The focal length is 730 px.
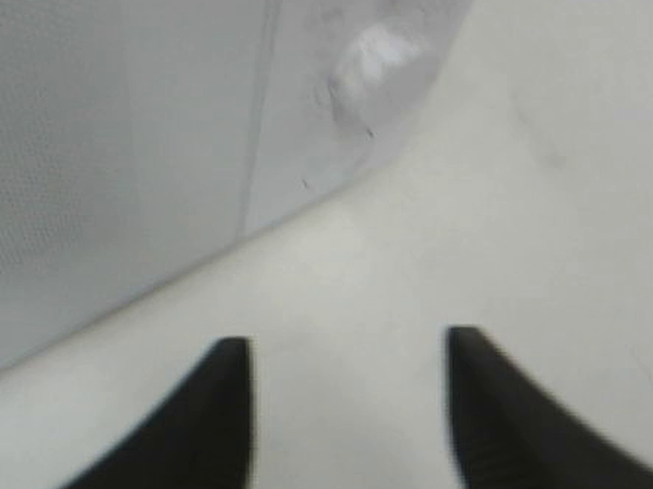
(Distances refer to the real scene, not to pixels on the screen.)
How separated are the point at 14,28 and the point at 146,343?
0.181 metres

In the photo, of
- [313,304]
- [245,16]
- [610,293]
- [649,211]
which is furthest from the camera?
[649,211]

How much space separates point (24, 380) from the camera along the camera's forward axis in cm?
30.4

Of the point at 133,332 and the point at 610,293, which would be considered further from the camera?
the point at 610,293

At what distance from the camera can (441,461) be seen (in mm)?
314

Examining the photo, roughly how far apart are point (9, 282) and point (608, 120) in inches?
13.55

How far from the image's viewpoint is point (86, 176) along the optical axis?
227 mm

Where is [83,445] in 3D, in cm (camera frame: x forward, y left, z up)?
(29.5, 9.5, -7.8)

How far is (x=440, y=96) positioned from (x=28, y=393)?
267 millimetres

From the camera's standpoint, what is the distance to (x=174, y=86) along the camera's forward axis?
0.213 m

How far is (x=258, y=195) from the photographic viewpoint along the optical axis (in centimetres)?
31.4

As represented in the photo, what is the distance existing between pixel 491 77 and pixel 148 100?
0.278 meters

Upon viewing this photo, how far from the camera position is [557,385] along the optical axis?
1.116ft

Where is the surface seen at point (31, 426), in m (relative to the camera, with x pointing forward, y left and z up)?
(0.296, 0.115, -0.071)

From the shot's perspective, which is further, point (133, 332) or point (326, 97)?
point (133, 332)

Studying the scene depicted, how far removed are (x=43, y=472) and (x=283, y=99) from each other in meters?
0.169

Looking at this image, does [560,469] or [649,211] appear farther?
[649,211]

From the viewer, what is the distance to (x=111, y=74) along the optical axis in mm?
193

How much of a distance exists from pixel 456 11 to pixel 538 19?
220 millimetres

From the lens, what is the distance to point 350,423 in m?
0.316

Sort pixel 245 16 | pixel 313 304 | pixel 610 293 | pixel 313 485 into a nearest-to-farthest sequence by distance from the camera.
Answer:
pixel 245 16
pixel 313 485
pixel 313 304
pixel 610 293

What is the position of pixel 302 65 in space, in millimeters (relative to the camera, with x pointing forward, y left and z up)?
(245, 8, 61)

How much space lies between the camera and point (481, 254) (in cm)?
37.0
